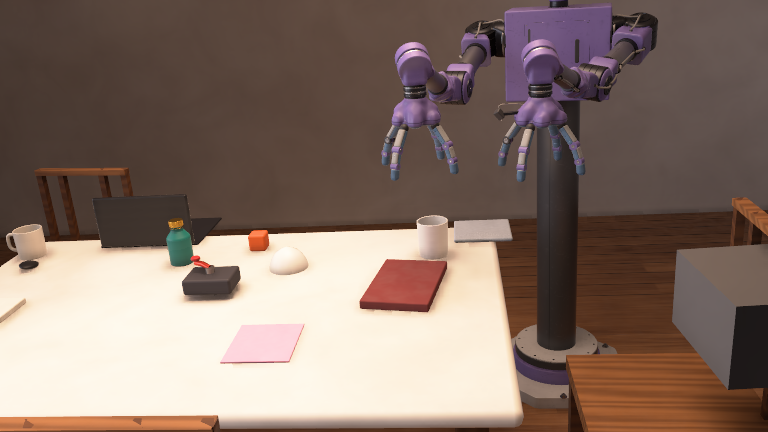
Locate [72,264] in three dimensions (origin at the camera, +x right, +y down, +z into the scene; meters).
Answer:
(-0.991, 0.154, 2.282)

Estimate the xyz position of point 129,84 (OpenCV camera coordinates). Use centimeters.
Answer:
(-161.5, -83.4, 455.2)

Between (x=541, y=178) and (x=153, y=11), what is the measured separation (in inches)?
114.21

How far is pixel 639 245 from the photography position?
4.061 m

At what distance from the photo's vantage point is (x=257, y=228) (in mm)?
4796

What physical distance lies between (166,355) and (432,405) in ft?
2.170

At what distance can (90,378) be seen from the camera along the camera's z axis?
160.1cm

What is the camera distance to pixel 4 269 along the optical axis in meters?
2.282

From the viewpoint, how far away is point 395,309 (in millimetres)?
1810

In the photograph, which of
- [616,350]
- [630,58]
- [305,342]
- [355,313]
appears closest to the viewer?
[305,342]

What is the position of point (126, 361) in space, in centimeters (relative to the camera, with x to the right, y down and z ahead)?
(-59.7, 33.7, 166.3)

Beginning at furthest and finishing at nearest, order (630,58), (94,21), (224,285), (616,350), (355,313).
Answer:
(94,21) > (616,350) > (630,58) > (224,285) > (355,313)

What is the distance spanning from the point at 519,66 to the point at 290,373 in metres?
1.375

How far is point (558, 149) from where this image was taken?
1.935m

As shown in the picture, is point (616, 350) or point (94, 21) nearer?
point (616, 350)

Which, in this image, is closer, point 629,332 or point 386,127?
point 629,332

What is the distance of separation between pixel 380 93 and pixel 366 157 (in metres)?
0.419

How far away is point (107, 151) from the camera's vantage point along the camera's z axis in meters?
4.714

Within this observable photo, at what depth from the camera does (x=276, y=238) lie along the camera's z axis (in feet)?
7.805

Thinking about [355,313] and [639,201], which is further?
[639,201]

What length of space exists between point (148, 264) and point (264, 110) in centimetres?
243.5

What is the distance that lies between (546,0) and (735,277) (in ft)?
9.535

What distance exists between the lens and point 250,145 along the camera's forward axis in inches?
181.65
